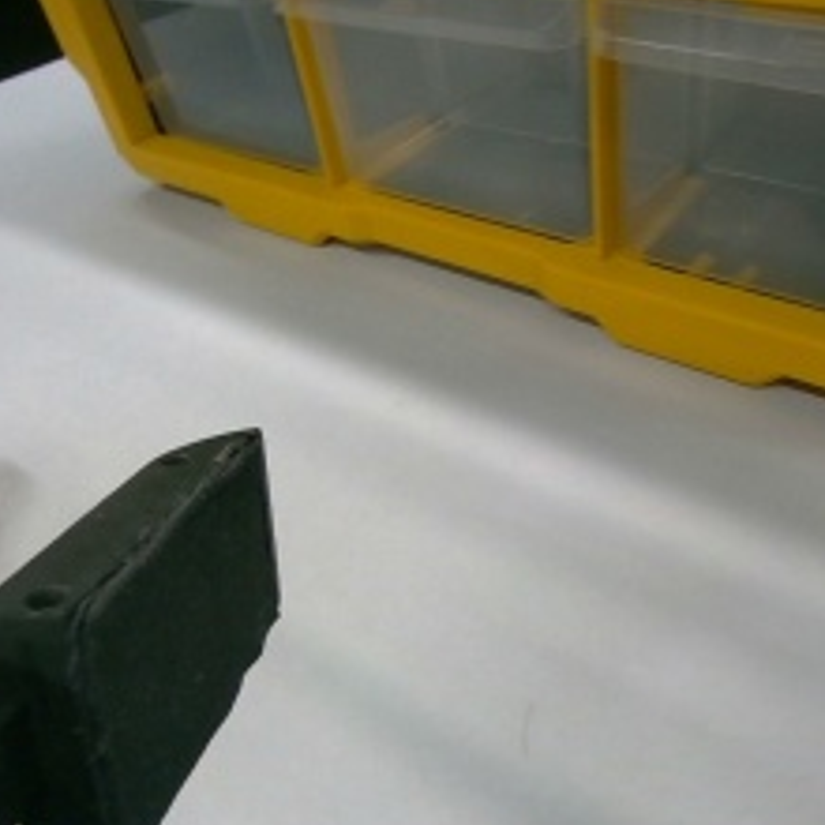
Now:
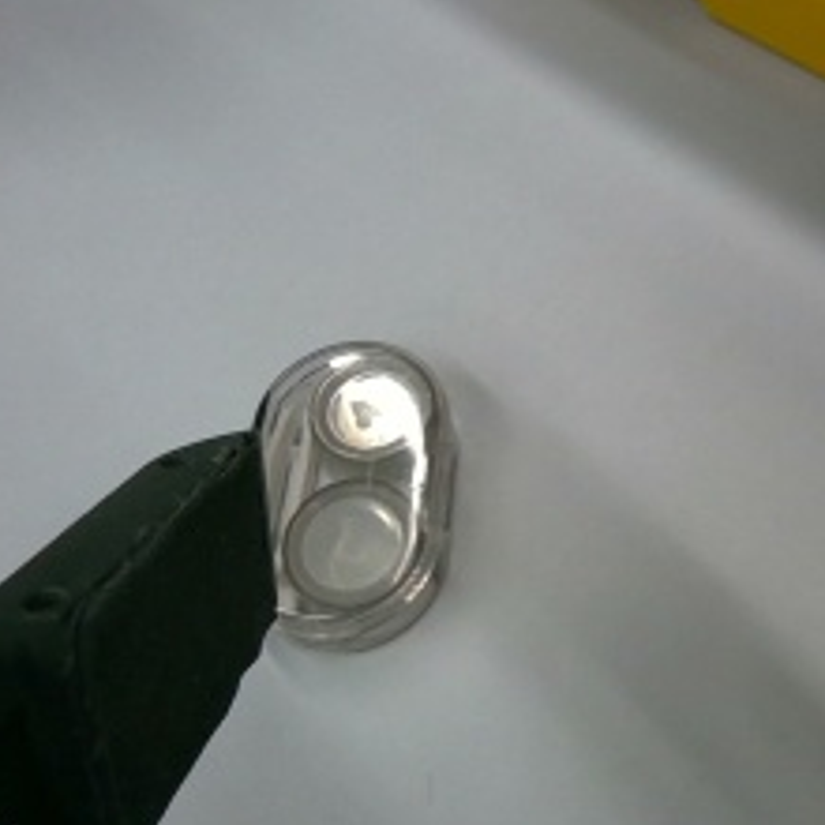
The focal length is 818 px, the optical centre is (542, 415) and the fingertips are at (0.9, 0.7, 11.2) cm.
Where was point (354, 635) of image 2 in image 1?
out of view
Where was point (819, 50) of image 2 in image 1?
[296, 226]
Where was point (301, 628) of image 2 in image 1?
out of view
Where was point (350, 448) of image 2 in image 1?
out of view
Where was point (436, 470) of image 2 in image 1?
out of view
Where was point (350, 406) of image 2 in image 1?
out of view
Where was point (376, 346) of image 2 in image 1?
out of view
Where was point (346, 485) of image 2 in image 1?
out of view
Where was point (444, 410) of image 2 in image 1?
out of view
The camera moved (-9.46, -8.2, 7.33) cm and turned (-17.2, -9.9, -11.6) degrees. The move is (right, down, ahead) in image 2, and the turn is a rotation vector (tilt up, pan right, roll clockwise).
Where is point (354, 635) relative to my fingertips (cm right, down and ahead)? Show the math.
In image 1: out of view, so can't triangulate
Depth ≈ 15.1 cm
Right of the camera = (x - centre x) * depth / focal length = (354 - 542) * 15.1 / 818 = -3.5 cm
Down from the camera = (y - centre y) * depth / focal length = (635 - 415) * 15.1 / 818 = 4.1 cm
Offset = (right, down, depth) - fingertips = (-3.5, 4.1, 15.1) - (0.9, 0.7, 11.2) = (-4.4, 3.4, 3.9) cm
Between the fingers? no
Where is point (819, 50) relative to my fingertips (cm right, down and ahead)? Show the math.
In image 1: (296, 226)
Lens distortion: small
With the camera's turn undone = (296, 226) rotated by (17.2, 9.9, 11.6) degrees = (495, -86)
Parallax in x = 495 - 819 = -324 px
Pixels from centre = 495 - 542 = -47 px
Depth = (focal length * move right - pixels from centre * move ahead) / parallax = (818 * (-9.46) - (-47) * 7.33) / (-324) = (-7738.28 - (-344.51)) / (-324) = -7393.77 / (-324) = 22.8 cm
Right of the camera = (x - centre x) * depth / focal length = (819 - 542) * 22.8 / 818 = 7.7 cm
Down from the camera = (y - centre y) * depth / focal length = (50 - 415) * 22.8 / 818 = -10.2 cm
Offset = (right, down, depth) - fingertips = (7.7, -10.2, 22.8) - (0.9, 0.7, 11.2) = (6.8, -10.9, 11.6) cm
Between the fingers? no
